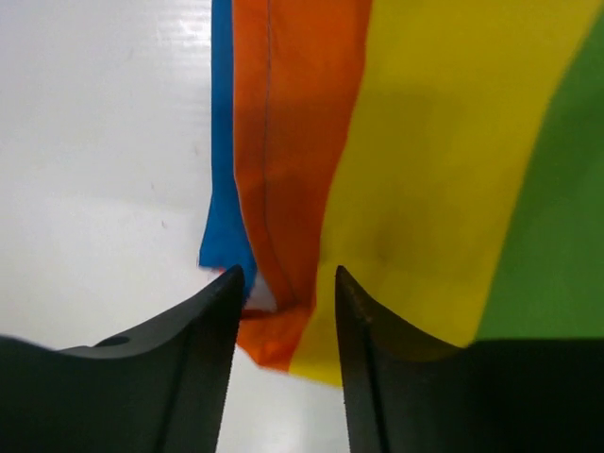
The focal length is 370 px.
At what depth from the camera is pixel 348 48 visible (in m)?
0.127

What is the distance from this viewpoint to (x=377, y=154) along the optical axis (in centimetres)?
14.2

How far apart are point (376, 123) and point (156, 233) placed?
4.58 inches

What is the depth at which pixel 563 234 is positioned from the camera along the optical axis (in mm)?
133

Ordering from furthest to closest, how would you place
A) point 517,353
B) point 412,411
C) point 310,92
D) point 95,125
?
point 95,125
point 310,92
point 412,411
point 517,353

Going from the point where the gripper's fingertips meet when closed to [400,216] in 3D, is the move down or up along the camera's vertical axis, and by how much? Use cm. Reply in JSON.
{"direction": "up", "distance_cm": 2.2}

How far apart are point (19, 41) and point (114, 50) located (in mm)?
39

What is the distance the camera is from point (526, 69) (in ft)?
0.396

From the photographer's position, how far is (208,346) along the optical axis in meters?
0.094

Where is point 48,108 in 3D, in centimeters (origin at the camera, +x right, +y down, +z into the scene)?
(-10.8, -5.2, 15.6)

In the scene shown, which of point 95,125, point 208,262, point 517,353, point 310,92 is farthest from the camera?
point 208,262

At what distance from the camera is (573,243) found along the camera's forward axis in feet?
0.435

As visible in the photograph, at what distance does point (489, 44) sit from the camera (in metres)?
0.120

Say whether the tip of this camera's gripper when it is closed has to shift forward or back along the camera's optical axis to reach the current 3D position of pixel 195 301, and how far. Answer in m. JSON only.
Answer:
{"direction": "back", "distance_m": 0.046}

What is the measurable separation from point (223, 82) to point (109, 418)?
11.9cm

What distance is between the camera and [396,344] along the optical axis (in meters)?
0.073

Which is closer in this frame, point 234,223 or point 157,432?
point 157,432

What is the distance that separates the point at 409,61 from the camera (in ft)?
0.414

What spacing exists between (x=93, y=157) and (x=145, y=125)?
1.27 inches

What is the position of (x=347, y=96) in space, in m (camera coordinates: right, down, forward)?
(0.017, -0.048, 0.135)

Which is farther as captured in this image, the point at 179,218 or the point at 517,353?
the point at 179,218

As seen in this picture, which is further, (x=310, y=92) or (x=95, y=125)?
(x=95, y=125)

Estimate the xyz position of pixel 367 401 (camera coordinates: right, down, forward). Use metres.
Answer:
(0.013, 0.034, 0.073)

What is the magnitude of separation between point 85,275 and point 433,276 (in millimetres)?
182

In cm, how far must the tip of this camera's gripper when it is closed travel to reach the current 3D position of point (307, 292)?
2.8

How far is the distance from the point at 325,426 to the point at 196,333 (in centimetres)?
19.6

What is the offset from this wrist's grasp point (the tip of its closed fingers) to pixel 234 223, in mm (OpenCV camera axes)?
(-24, -20, 15)
